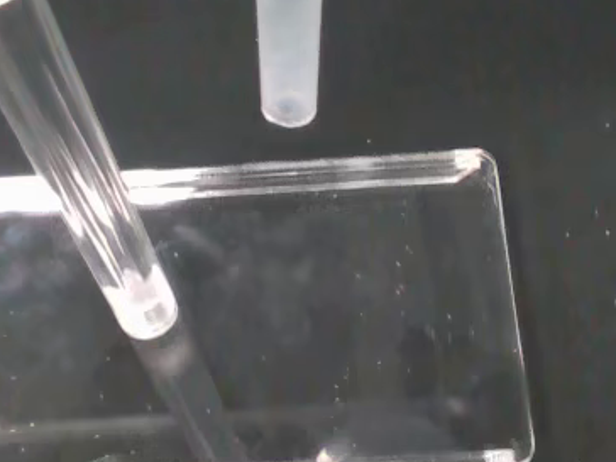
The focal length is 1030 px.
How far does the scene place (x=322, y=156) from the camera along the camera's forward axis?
316mm

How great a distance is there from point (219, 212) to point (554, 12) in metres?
0.131

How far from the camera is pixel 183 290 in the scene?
0.293 m

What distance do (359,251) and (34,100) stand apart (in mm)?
123

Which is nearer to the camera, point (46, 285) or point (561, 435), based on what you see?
point (561, 435)

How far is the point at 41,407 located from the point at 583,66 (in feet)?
0.628

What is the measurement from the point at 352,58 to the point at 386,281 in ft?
0.279

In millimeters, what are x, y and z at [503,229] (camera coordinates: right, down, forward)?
(56, 0, 295)

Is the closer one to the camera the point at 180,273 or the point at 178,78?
the point at 180,273

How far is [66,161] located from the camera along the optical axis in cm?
21.5

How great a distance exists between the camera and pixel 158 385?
10.99 inches

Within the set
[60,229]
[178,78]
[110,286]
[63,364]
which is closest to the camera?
[110,286]

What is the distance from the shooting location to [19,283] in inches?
11.78

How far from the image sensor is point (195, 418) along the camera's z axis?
0.274 meters

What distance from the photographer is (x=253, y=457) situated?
10.52 inches

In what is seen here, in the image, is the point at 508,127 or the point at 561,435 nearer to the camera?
the point at 561,435

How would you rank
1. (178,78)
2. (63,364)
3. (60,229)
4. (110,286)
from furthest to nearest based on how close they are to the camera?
(178,78), (60,229), (63,364), (110,286)

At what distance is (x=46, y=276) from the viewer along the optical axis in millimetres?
300

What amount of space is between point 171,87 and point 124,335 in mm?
90

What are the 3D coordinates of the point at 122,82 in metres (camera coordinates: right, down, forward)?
(-0.061, -0.049, 0.340)

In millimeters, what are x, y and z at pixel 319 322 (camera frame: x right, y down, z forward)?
(3, 25, 285)

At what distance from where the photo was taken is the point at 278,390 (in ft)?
0.905

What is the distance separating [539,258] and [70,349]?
0.132 m
